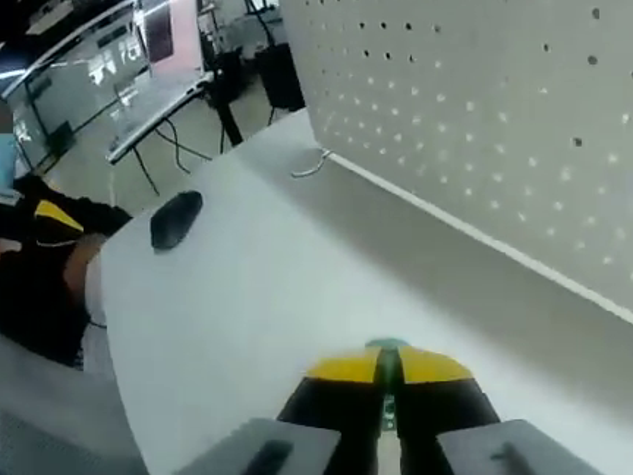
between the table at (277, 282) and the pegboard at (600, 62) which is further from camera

the table

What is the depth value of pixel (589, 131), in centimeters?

11.3 cm

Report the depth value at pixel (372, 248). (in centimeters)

28.8 cm

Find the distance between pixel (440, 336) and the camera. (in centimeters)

21.1 cm

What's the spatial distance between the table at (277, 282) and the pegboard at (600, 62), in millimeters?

301 mm

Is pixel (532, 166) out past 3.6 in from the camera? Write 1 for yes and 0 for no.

1

